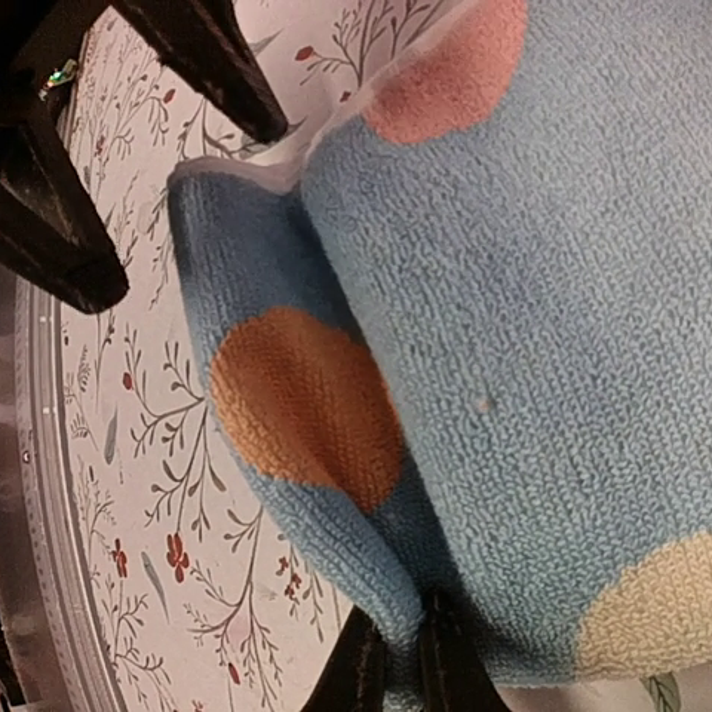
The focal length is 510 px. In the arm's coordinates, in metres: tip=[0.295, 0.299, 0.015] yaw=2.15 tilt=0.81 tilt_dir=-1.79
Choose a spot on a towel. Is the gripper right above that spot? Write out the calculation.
Towel: pixel (533, 359)
Spot straight below the gripper: (402, 611)
Offset right in the image: about 0.030 m
Offset up in the image: about 0.049 m
Image right, in the arm's axes = (cos(yaw), sin(yaw)) = (cos(2.15), sin(2.15)) = (-0.547, 0.837)
Image up, in the arm's axes = (-sin(yaw), cos(yaw)) = (-0.837, -0.547)
Move = offset right * image right + offset up * image up = 0.030 * (-0.547, 0.837) + 0.049 * (-0.837, -0.547) = (-0.057, -0.002) m
Target = tip + move = (0.295, 0.299) + (-0.057, -0.002) = (0.238, 0.297) m
Distance to move = sqrt((-0.057)^2 + (-0.002)^2) = 0.057 m
Lined up (within 0.02 m)? 0.057 >= 0.02, so no
